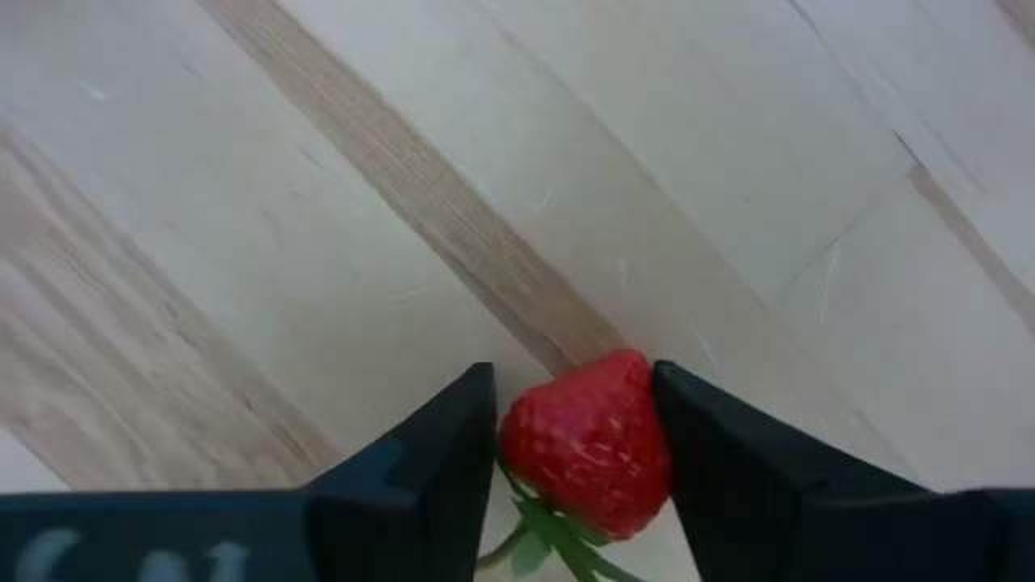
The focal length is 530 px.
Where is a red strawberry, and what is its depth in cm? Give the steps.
Pixel: (584, 450)
Endpoints: (562, 377), (632, 535)
Size in the image = √((632 − 562)² + (535 − 377)²) = 173 px
Real size ≈ 2.9 cm
Depth = focal length × real size / size in the image = 530 × 2.9 / 173 = 8.9 cm
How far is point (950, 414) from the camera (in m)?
0.116
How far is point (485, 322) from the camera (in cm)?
11.1
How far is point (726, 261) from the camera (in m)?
0.112
